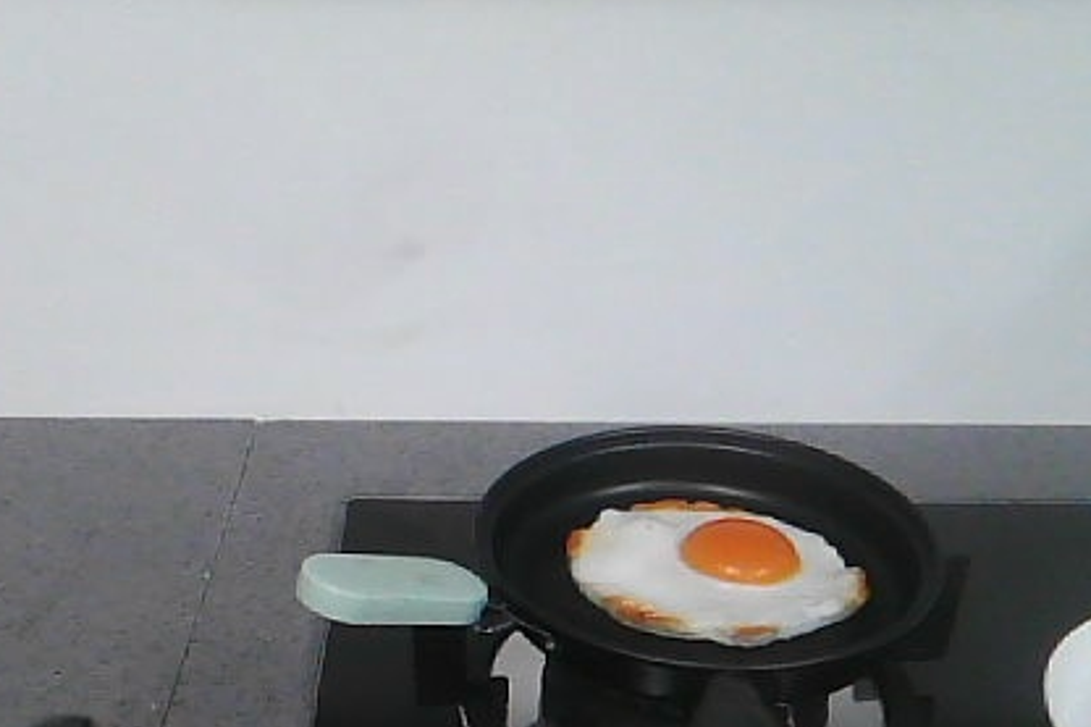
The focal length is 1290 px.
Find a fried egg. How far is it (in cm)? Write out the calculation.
Location: (677, 568)
Edge pixels: (568, 552), (867, 594)
Size in the image = √((867 − 568)² + (594 − 552)²) = 302 px
True size ≈ 10.7 cm
Distance = focal length × true size / size in the image = 1290 × 10.7 / 302 = 45.7 cm
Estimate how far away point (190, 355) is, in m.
0.743
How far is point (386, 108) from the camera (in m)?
0.667
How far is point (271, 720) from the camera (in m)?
0.523
